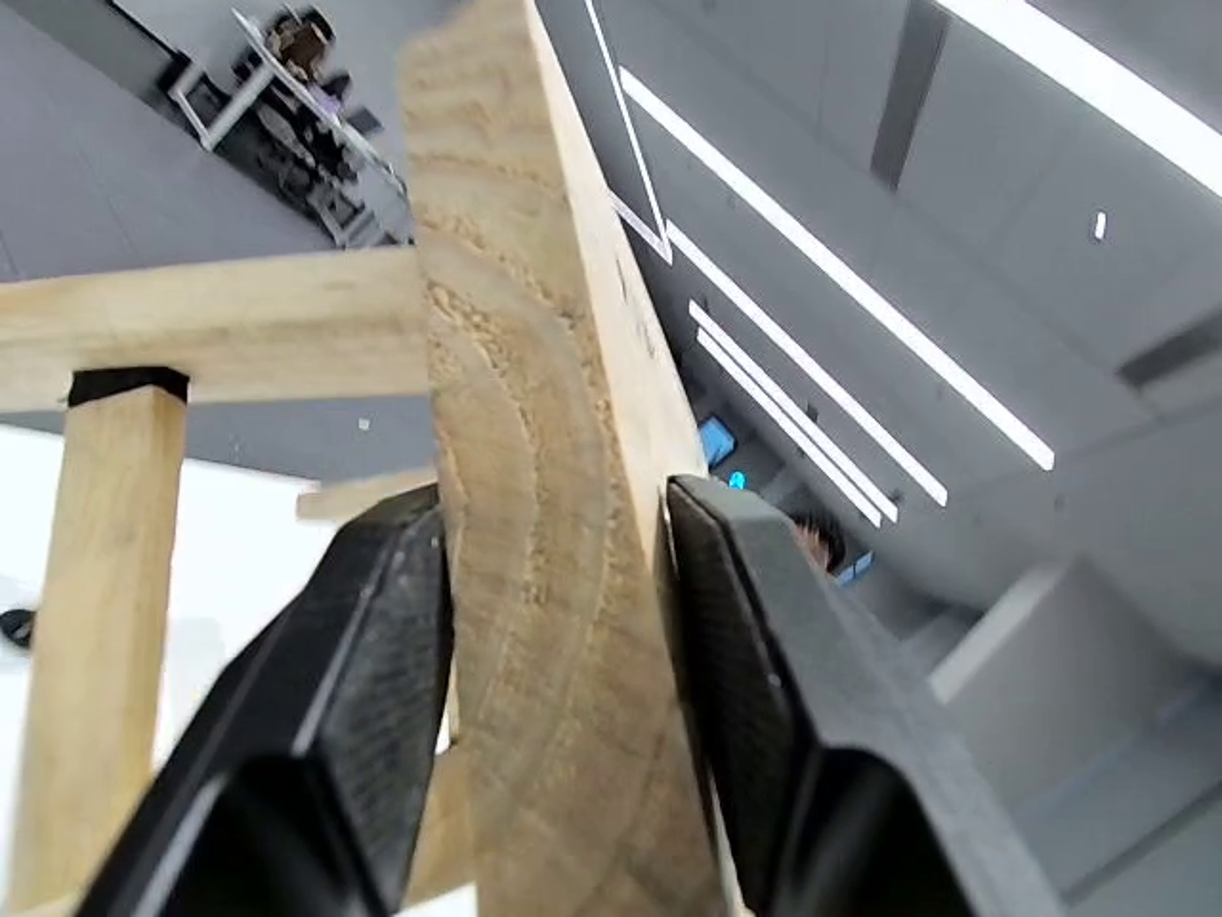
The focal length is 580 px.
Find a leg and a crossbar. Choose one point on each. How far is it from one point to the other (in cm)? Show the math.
Leg: at (98, 631), depth ≈ 12.5 cm
Crossbar: at (212, 323), depth ≈ 13.0 cm
Difference across the image ≈ 7.1 cm
Depth difference = 13.0 − 12.5 = 0.5 cm
Straight-line distance = √(difference across the image² + depth difference²) = √(7.1² + 0.5²) = 7.1 cm
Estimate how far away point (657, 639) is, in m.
0.07
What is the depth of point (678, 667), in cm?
7.1
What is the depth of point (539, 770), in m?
0.07
